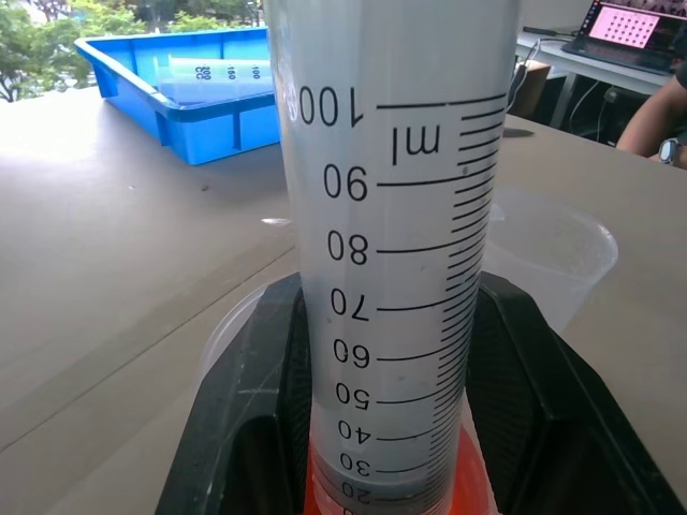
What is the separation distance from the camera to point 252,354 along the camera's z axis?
6.6cm

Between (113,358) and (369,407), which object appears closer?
(369,407)

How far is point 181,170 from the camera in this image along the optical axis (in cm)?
36.3

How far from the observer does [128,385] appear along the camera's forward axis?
0.198 metres

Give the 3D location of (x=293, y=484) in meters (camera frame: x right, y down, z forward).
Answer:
(-0.008, 0.034, 0.066)

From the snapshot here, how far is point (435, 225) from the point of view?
0.200ft

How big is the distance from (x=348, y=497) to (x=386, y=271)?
54 mm

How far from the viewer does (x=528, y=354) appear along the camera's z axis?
0.064m

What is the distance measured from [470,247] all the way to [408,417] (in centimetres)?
3.3

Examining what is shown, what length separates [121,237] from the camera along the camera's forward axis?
11.05 inches

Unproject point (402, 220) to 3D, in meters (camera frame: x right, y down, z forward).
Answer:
(0.008, -0.006, 0.060)

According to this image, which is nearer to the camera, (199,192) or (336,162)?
(336,162)

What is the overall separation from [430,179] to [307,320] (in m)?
0.035

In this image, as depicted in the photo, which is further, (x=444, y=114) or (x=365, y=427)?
(x=365, y=427)

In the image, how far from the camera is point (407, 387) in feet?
0.242

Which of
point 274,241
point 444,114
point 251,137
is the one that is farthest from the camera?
point 251,137

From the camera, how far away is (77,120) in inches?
16.53

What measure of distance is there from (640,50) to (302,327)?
1356mm

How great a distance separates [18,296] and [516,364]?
26.3 cm

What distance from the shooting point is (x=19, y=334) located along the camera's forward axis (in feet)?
0.696

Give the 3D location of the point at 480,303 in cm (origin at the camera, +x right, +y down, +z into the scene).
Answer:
(2.5, 0.7, 7.8)

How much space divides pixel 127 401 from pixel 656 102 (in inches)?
41.06

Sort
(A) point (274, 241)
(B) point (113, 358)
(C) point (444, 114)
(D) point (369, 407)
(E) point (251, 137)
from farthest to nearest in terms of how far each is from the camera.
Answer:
(E) point (251, 137), (A) point (274, 241), (B) point (113, 358), (D) point (369, 407), (C) point (444, 114)
